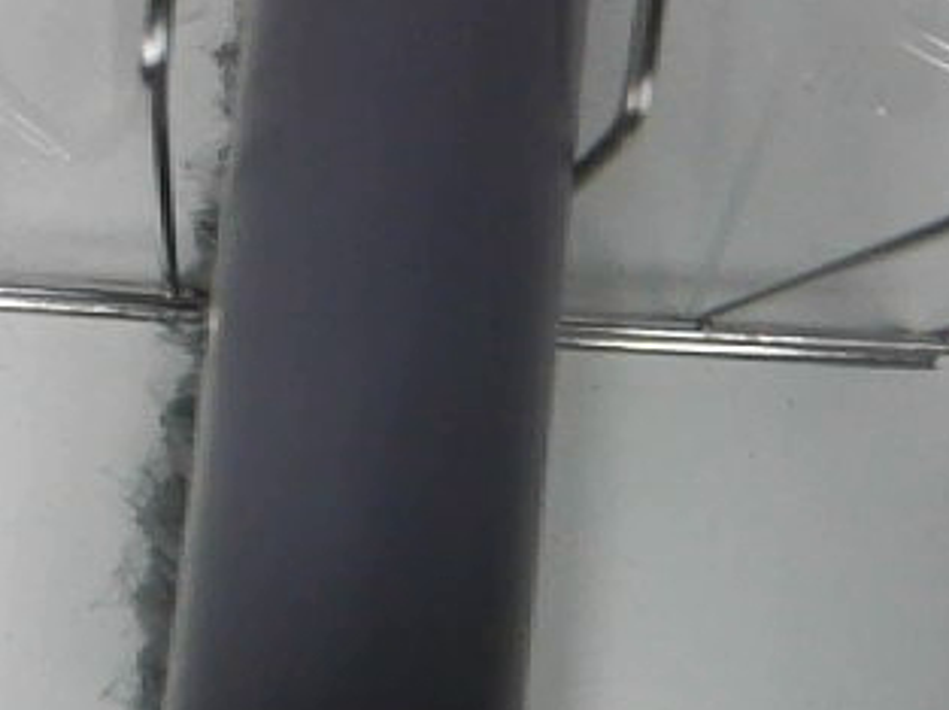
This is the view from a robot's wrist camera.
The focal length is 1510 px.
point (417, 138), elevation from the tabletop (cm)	10.6
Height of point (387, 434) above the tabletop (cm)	10.7
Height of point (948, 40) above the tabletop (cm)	0.0
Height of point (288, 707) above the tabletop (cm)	10.7
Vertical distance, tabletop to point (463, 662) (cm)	10.8
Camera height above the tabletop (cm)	21.8
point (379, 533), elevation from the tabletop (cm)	10.8
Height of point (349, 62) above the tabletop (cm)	10.3
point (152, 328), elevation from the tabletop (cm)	0.0
